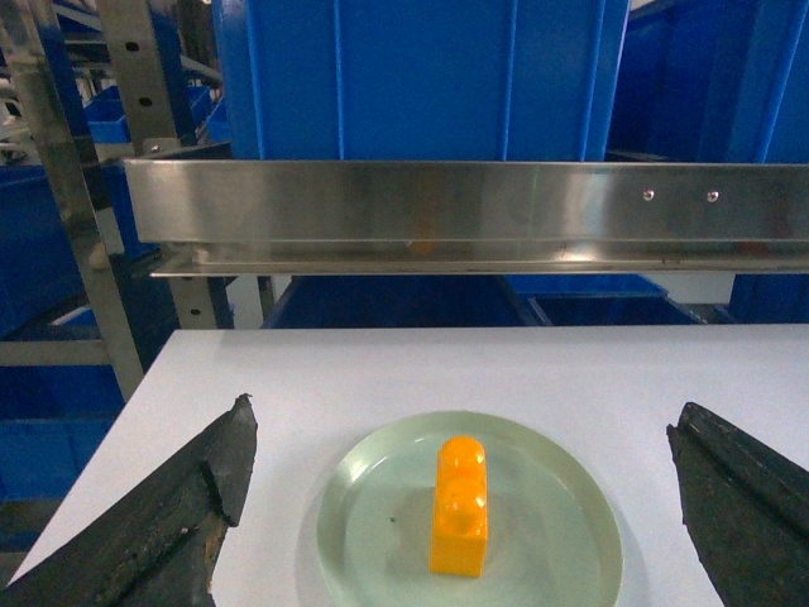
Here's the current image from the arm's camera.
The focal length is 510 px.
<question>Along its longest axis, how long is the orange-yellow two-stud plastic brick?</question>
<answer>78 mm.</answer>
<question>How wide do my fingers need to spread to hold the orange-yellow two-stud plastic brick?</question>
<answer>29 mm.</answer>
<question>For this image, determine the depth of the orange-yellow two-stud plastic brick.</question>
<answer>277 mm.</answer>
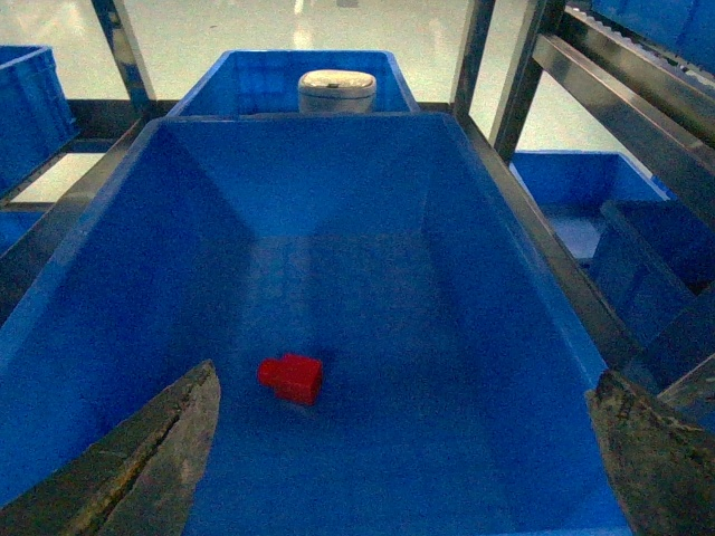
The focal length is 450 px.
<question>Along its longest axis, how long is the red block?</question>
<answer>62 mm.</answer>
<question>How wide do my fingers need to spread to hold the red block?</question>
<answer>44 mm.</answer>
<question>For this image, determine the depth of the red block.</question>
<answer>408 mm.</answer>
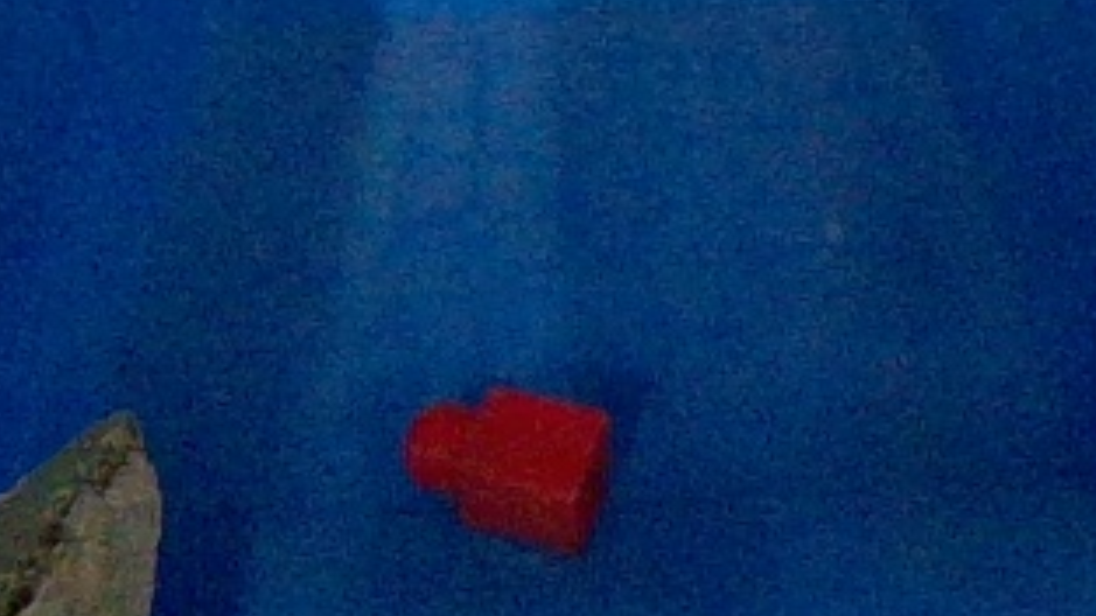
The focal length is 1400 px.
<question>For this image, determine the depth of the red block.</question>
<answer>402 mm.</answer>
